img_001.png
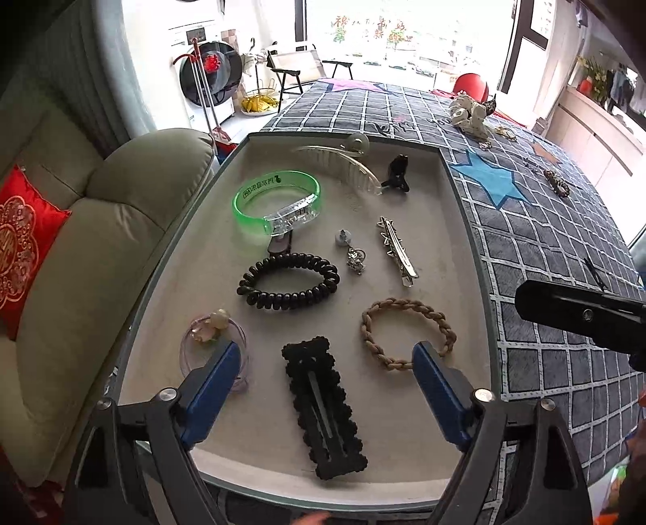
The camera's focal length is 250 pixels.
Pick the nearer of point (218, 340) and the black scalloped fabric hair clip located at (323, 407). the black scalloped fabric hair clip located at (323, 407)
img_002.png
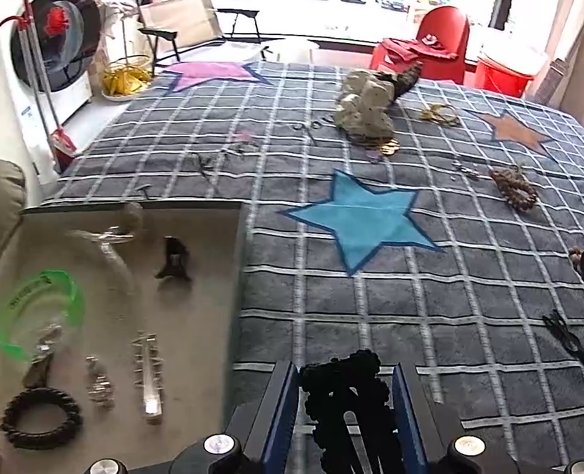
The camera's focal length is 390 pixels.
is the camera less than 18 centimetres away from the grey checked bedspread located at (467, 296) nope
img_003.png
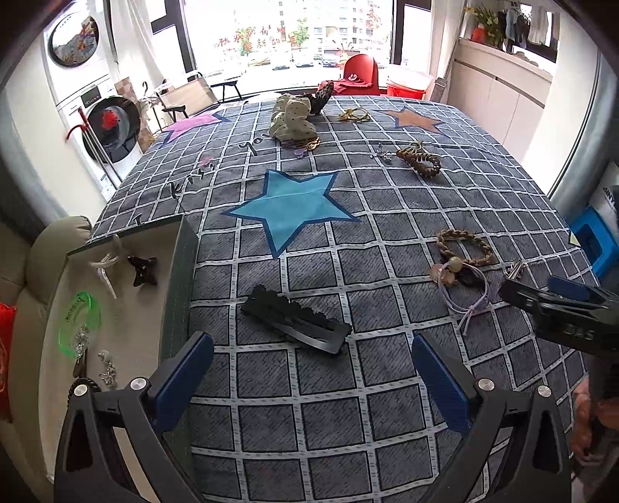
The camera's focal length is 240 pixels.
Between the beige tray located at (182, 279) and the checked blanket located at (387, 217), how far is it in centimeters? 19.5 centimetres
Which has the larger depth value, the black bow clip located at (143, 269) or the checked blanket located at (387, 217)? the checked blanket
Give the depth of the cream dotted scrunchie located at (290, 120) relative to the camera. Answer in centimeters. 29.9 centimetres
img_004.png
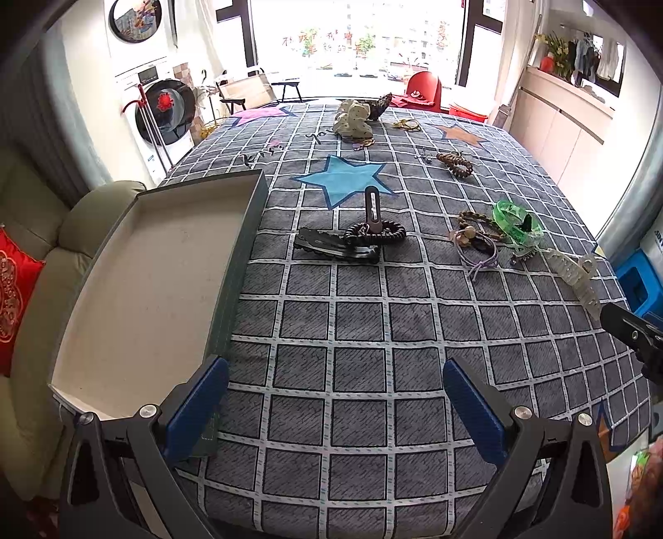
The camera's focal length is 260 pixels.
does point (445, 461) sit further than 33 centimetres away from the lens nope
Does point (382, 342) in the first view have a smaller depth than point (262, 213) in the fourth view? yep
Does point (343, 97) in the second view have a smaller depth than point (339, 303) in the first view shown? nope
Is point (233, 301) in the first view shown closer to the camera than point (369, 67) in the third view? yep
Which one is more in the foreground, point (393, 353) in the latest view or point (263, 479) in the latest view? point (263, 479) in the latest view
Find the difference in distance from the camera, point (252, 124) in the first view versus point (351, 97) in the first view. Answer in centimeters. 111.8 centimetres
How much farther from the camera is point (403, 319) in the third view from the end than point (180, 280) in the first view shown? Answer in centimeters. 9.2 centimetres
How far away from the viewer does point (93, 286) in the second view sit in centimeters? 26.4 centimetres
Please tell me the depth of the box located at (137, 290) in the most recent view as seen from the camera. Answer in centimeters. 21.5 centimetres
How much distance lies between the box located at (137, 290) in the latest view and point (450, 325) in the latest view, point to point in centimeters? 30.8 centimetres
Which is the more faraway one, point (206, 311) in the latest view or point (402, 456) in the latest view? point (206, 311) in the latest view
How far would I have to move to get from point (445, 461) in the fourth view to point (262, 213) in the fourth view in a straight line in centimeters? 29.3 centimetres
